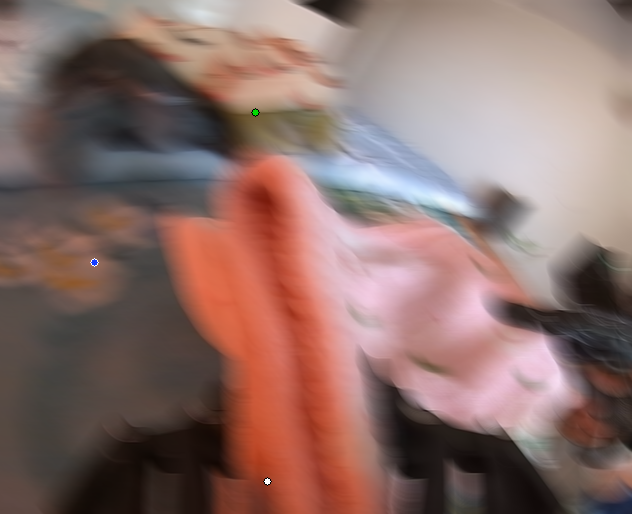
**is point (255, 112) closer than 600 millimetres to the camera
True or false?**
True.

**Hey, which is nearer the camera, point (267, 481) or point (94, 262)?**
Point (267, 481), by the look of it.

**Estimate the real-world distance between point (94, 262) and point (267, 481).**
Somewhere around 267 millimetres.

